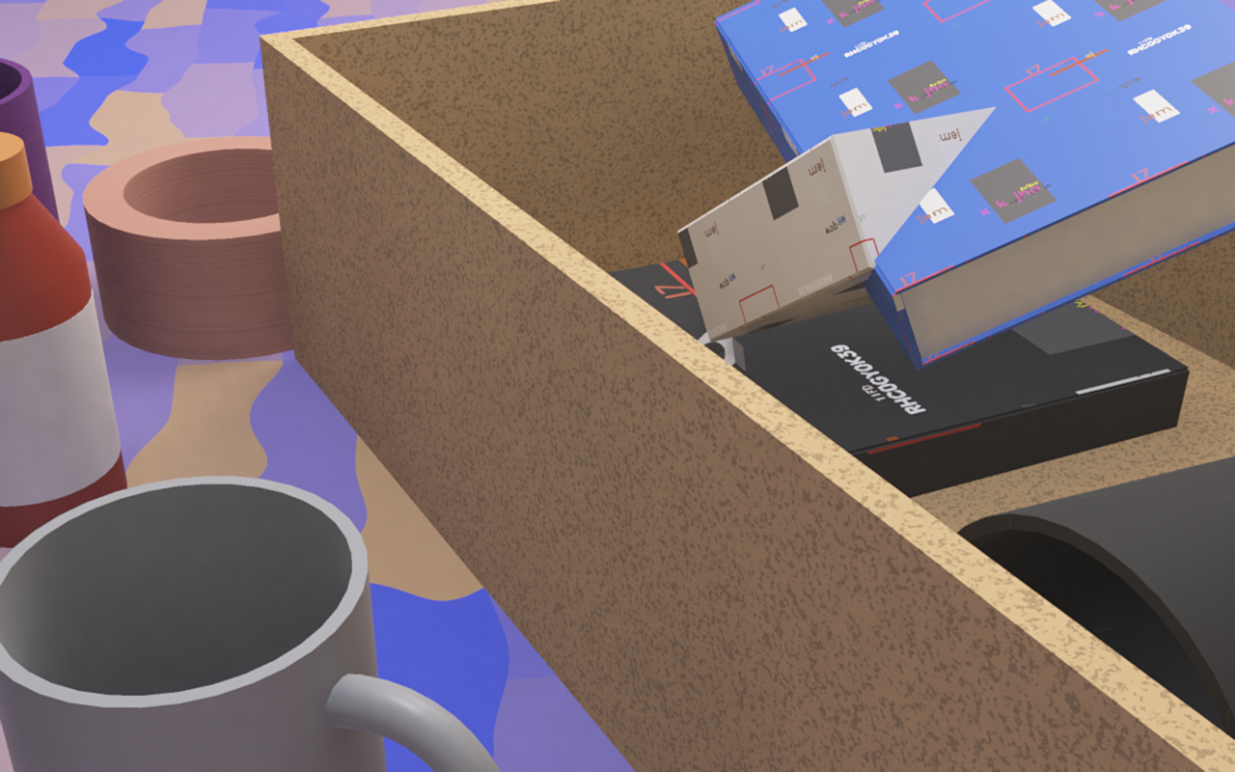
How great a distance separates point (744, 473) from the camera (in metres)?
0.278

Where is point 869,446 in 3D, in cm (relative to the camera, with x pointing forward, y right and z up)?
(44.2, 7.6, -1.8)

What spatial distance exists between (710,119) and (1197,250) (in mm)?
189

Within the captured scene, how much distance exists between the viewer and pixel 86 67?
32.96 inches

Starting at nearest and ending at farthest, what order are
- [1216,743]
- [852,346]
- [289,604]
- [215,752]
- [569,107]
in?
[1216,743], [215,752], [289,604], [852,346], [569,107]

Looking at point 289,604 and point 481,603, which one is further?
point 481,603

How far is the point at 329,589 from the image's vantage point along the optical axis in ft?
1.027

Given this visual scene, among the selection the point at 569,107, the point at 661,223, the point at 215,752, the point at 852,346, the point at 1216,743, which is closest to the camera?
the point at 1216,743

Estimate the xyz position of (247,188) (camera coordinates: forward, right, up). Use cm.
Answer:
(60.0, -15.1, 8.1)

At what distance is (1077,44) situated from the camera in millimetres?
418

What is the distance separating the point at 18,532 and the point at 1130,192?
325 mm

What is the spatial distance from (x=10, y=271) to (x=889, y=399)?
10.34 inches

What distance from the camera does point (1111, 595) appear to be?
1.030ft

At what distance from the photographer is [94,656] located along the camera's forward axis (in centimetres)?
31.6

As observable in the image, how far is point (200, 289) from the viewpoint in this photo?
0.523 meters

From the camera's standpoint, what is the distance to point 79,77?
0.820 metres

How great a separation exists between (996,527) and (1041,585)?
0.140 feet

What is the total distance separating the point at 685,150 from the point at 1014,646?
1.257 ft

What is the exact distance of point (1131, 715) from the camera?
0.666 feet

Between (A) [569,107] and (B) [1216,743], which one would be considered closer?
(B) [1216,743]

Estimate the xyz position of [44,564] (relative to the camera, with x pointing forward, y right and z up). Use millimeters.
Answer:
(296, -115, -36)

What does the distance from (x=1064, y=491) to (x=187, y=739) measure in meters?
0.300
